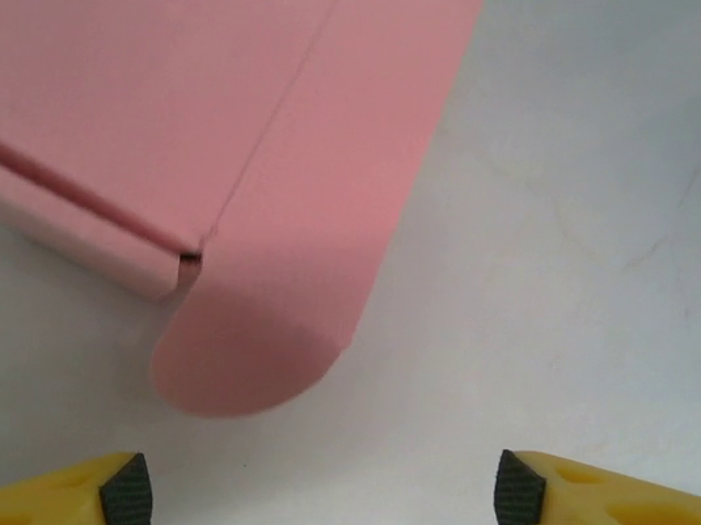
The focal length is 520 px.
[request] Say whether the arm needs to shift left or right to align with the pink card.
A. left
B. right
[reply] A
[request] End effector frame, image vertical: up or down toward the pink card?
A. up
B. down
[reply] A
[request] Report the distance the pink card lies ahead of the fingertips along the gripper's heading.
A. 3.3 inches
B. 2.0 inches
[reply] B
